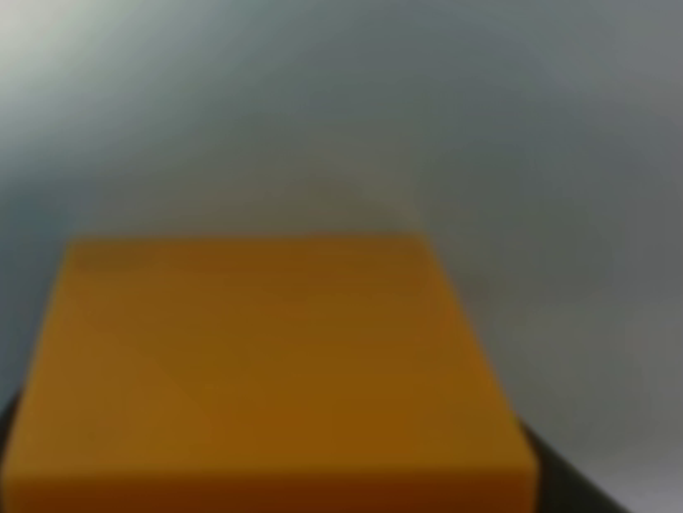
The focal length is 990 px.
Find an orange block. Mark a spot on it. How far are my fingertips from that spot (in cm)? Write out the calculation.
Where the fingertips would meet: at (237, 434), depth ≈ 12.0 cm
Orange block: at (268, 404), depth ≈ 8.8 cm
Ahead = object depth - fingertip depth = 8.8 - 12.0 = -3.2 cm
Right of the fingertips ≈ 0.2 cm
Down from the fingertips ≈ -1.1 cm
Distance = √(ahead² + right² + down²) = √((-3.2)² + 0.2² + (-1.1)²) = 3.4 cm
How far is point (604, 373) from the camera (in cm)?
11.8
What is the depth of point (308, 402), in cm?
8.8
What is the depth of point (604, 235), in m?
0.111
